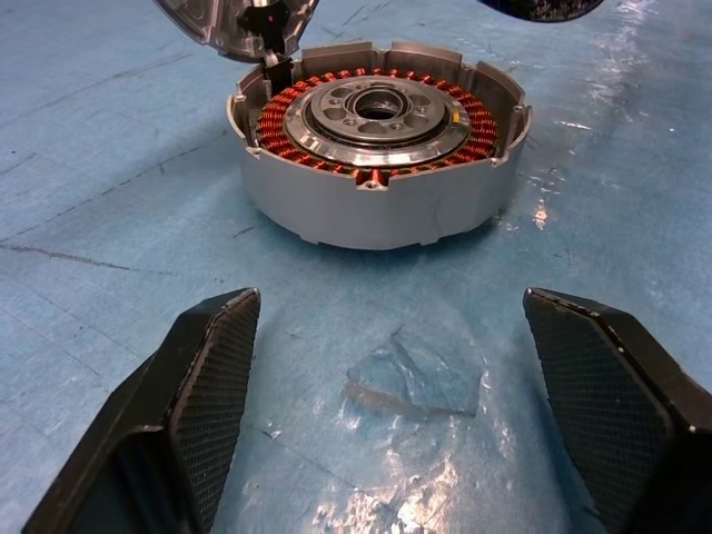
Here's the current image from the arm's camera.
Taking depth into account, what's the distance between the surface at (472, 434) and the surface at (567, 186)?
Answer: Roughly 11.0 centimeters in a straight line.
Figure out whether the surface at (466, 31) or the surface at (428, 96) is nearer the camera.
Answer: The surface at (428, 96) sits closer.
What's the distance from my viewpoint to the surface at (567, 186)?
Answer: Roughly 16.6 centimeters.
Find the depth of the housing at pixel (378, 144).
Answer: Roughly 13.3 centimeters from the viewpoint.
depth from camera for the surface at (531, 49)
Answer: Approximately 25.9 centimeters.
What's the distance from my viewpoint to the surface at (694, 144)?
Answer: Estimated at 18.6 centimeters.
